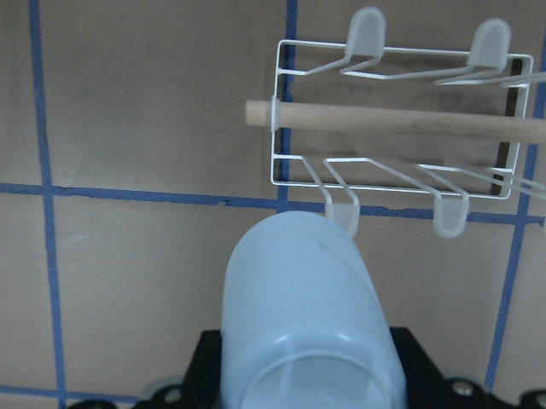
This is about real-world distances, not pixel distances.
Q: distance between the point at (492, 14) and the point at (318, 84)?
164 mm.

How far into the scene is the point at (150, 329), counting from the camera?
435 mm.

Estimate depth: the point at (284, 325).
123 mm.

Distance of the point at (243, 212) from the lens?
400 mm.

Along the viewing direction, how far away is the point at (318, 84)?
370 mm.

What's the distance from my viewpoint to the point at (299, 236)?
167 mm.

